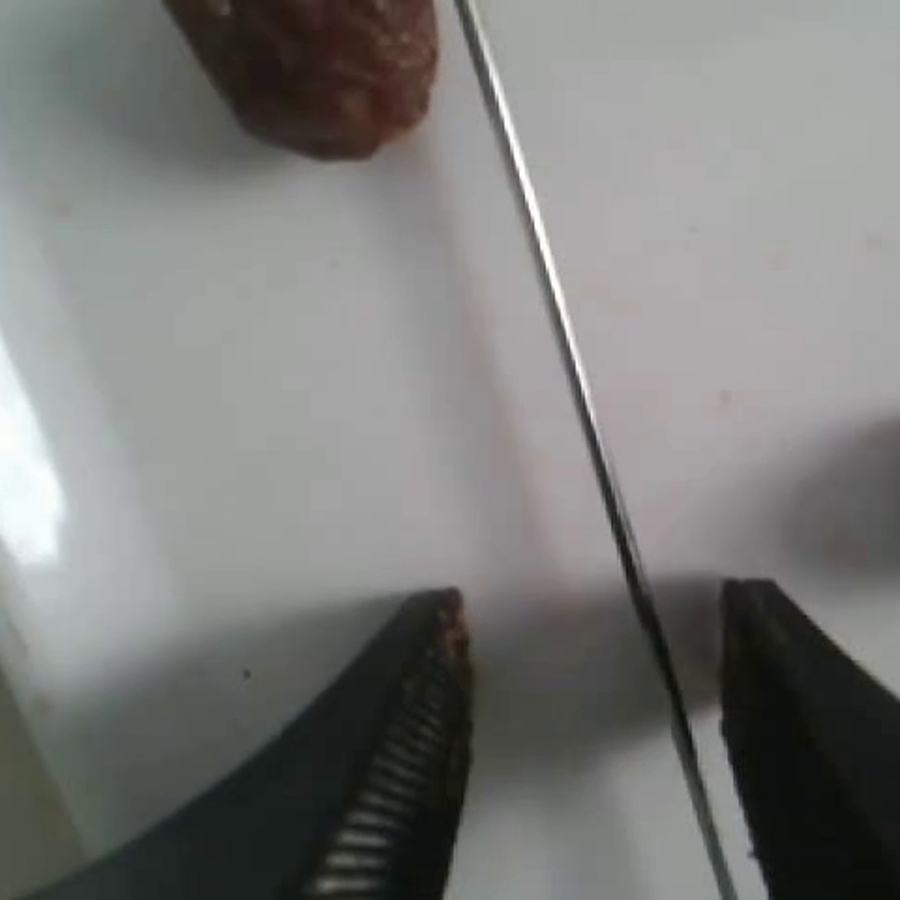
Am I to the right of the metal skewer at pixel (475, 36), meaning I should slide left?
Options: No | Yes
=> Yes
